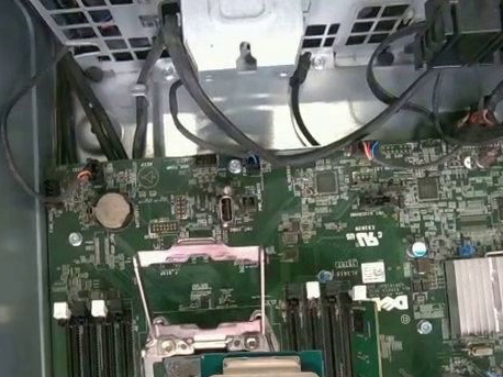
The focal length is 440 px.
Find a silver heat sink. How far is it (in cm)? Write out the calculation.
Pixel: (493, 292)
Opposite edges: (489, 256), (495, 334)
Size in pixels = √((495 − 489)² + (334 − 256)²) = 78 px
True size ≈ 4.2 cm
Distance from the camera = focal length × true size ÷ size in pixels = 440 × 4.2 ÷ 78 = 23.7 cm
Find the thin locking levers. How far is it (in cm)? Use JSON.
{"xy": [143, 300], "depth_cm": 23.4}
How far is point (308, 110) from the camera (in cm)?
26.6
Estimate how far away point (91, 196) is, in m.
0.25
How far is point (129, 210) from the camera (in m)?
0.24
